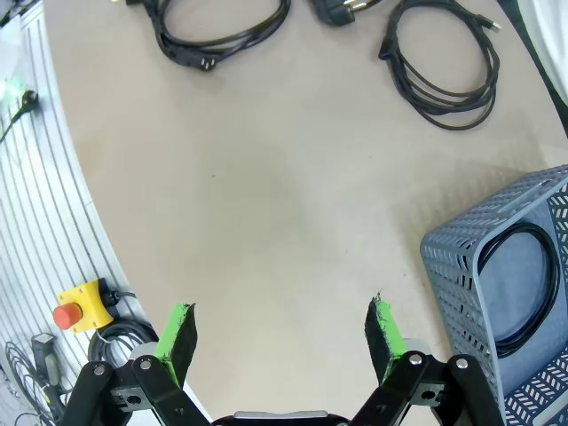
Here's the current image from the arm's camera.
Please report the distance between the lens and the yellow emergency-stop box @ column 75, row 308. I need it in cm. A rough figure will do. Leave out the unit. 41
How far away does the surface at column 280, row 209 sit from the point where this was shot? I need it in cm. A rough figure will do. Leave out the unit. 32
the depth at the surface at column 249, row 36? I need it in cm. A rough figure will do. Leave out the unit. 31
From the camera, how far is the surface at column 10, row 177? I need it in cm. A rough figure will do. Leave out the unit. 47
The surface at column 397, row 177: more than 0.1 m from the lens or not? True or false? True.
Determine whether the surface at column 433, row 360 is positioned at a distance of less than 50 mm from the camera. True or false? False.
